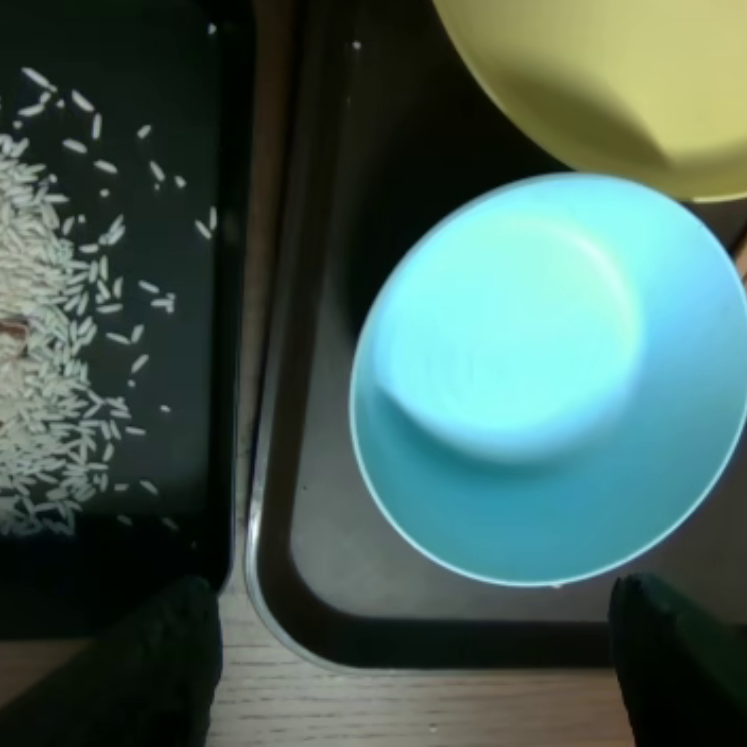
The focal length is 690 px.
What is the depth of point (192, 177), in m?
0.202
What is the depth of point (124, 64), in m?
0.191
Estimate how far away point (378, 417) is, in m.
0.219
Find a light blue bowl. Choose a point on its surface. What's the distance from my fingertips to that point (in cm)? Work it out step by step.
Where the fingertips would meet: pixel (403, 610), depth ≈ 9.5 cm
Light blue bowl: pixel (554, 385), depth ≈ 24.1 cm
Forward = object depth - fingertip depth = 24.1 - 9.5 = 14.6 cm
Right of the fingertips ≈ 5.1 cm
Down from the fingertips ≈ -2.7 cm
Total distance = √(forward² + right² + down²) = √(14.6² + 5.1² + (-2.7)²) = 15.7 cm
